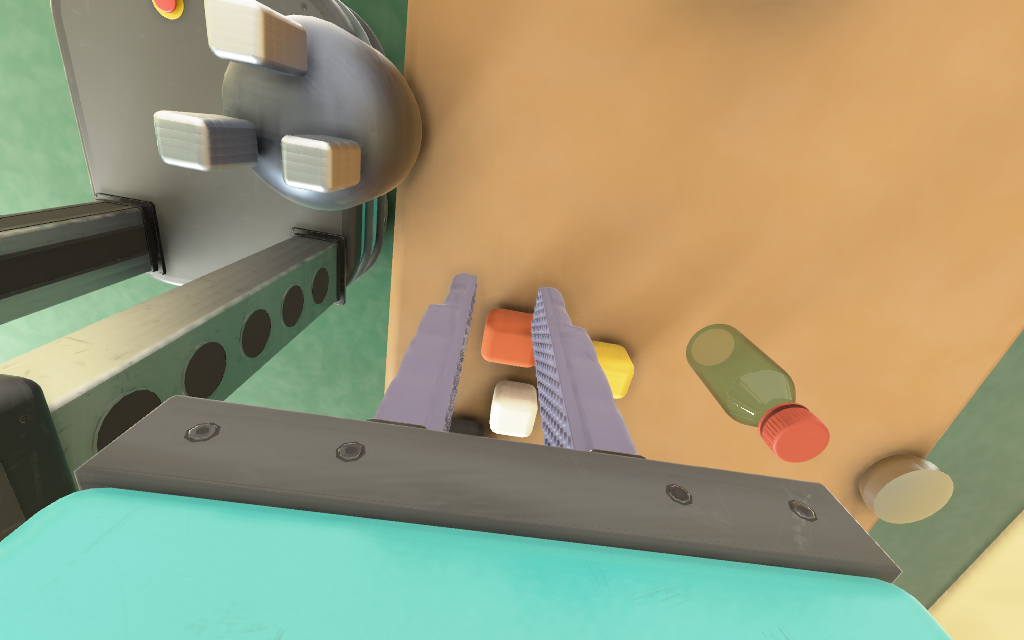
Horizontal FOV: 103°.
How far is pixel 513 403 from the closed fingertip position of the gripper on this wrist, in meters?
0.073

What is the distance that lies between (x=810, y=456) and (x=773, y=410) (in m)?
0.024

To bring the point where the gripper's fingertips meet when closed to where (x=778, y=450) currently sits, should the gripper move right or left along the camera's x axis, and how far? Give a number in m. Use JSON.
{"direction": "right", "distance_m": 0.122}

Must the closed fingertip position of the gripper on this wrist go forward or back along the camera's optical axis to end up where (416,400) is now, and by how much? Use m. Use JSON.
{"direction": "back", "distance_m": 0.107}

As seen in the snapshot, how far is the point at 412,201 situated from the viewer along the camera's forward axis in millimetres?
227

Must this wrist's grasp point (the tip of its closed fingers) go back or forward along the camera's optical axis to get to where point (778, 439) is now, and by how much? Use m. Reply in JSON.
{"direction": "back", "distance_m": 0.030}

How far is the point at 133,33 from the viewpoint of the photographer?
64.2 cm

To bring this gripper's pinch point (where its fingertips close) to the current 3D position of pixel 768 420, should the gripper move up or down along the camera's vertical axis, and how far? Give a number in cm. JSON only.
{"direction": "down", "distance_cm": 5.5}

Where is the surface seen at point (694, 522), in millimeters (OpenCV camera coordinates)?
(31, 34, 68)

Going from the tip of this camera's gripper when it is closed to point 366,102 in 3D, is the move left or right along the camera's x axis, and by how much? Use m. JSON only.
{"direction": "left", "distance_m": 0.051}

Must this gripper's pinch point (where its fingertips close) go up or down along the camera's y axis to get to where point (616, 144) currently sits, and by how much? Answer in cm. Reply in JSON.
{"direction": "up", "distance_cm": 8.3}

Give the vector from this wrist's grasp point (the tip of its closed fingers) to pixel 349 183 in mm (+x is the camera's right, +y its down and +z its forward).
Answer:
(-55, -40, -62)

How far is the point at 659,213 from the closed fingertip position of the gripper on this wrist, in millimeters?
102

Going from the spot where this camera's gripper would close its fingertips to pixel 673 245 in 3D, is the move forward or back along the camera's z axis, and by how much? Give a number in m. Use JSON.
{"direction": "forward", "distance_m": 0.027}

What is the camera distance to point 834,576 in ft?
0.209

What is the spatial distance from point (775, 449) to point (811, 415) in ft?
0.070

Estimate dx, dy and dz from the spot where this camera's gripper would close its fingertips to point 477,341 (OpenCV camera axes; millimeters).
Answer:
(-19, 23, 54)

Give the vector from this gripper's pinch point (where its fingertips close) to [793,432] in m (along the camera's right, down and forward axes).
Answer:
(0.126, 0.058, -0.031)

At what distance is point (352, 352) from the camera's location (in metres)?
1.179

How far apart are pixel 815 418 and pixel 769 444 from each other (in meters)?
0.022
